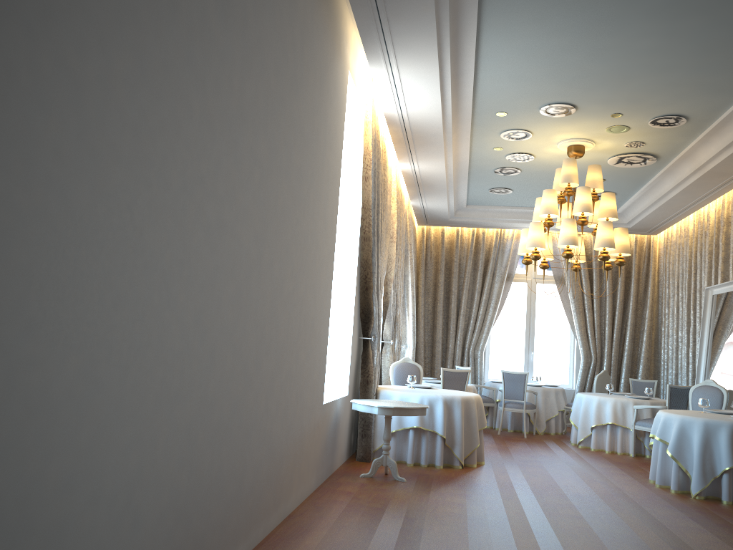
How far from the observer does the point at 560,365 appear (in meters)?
19.7

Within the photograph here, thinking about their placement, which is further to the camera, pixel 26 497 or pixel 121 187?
pixel 121 187

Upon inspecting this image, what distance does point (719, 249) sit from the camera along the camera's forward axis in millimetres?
9995

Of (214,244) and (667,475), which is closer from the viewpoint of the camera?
(214,244)

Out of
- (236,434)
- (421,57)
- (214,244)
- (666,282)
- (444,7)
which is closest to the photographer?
(214,244)

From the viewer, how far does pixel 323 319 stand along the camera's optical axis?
18.9 feet

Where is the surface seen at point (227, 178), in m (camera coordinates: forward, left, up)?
(3.28, 0.72, 0.50)

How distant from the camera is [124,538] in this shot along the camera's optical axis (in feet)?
7.97

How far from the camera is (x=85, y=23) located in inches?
79.3

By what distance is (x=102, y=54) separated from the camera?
2.11 metres

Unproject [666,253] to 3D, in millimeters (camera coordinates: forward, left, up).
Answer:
(12643, -5980, 421)

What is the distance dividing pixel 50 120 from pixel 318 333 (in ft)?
12.7

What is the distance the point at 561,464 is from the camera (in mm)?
8237

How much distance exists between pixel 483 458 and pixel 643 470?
2.21m

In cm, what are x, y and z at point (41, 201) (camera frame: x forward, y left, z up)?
(185, 95, 21)

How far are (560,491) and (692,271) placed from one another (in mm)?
6418

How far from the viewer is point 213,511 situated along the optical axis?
3330mm

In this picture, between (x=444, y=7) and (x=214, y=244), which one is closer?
(x=214, y=244)

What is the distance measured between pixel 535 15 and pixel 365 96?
7.79 ft

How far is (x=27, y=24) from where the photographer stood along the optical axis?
1.75 metres

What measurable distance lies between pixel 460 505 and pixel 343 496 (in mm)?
1037

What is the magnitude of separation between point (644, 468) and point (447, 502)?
4014mm

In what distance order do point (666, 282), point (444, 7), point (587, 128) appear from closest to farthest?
point (444, 7)
point (587, 128)
point (666, 282)
